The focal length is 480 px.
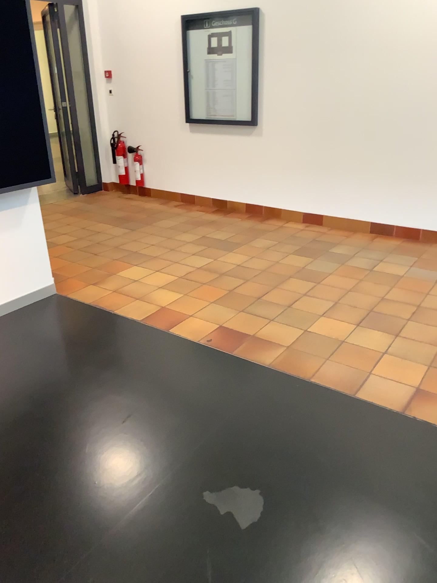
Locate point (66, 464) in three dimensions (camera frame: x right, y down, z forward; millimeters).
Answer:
(-639, 757, 2037)

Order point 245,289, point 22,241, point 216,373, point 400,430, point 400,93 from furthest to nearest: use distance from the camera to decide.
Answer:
point 400,93 → point 245,289 → point 22,241 → point 216,373 → point 400,430

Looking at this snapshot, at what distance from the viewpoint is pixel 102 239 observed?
4785mm

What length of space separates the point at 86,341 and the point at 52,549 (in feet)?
4.75

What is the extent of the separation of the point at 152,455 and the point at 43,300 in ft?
6.07

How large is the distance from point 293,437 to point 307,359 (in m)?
0.68

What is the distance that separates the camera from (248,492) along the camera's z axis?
1893 mm

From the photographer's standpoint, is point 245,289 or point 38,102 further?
point 245,289

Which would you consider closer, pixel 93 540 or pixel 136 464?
pixel 93 540

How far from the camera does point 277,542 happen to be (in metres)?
1.69

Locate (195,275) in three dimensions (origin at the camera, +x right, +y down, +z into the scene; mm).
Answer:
(-178, -78, 3947)

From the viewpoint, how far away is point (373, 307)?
3.35 m

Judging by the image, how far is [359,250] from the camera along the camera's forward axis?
4461 mm

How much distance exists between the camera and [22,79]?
287cm

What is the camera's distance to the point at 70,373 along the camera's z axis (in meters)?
2.67

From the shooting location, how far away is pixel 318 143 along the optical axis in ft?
16.3

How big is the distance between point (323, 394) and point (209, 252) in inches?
87.6

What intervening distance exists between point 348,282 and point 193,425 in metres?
2.01

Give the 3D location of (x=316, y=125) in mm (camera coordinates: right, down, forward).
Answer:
(1003, -1622, 4902)

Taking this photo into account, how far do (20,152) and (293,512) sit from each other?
2.51m

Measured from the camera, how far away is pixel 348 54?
177 inches

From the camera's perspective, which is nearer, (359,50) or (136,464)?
(136,464)

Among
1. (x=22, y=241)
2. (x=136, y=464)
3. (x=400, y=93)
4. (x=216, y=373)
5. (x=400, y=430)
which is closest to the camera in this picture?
(x=136, y=464)
